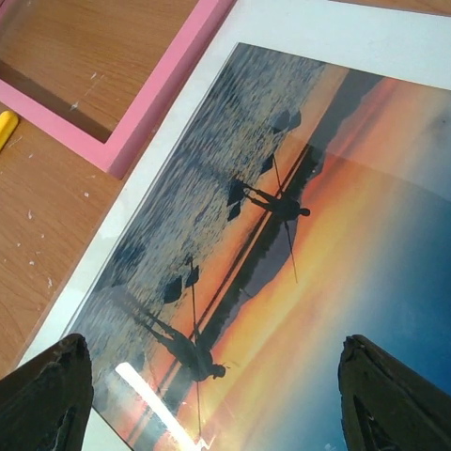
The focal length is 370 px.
(1) Q: how far are the fingertips from the yellow-handled screwdriver at (6, 124)?
a: 0.188 meters
b: 0.086 meters
c: 0.412 meters
Solution: c
